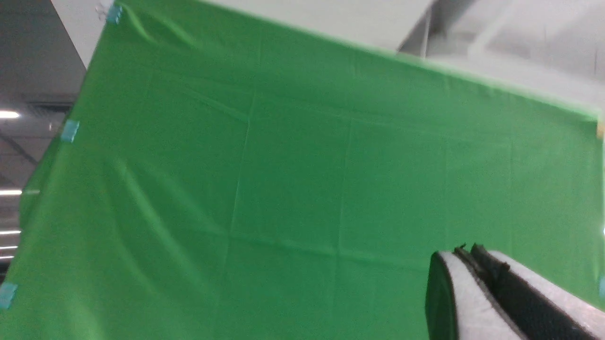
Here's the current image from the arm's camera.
[INFO] depth reading for point column 508, row 144: 0.769 m
[INFO] depth reading for point column 258, row 187: 0.633 m
[INFO] depth reading for point column 507, row 132: 0.775 m
[INFO] depth reading for point column 472, row 36: 1.816 m
[INFO] depth reading for point column 353, row 105: 0.706 m
[INFO] depth reading for point column 306, row 160: 0.662 m
[INFO] measured depth of point column 263, row 314: 0.591 m
[INFO] point column 508, row 144 distance from point column 258, row 187: 0.461 m
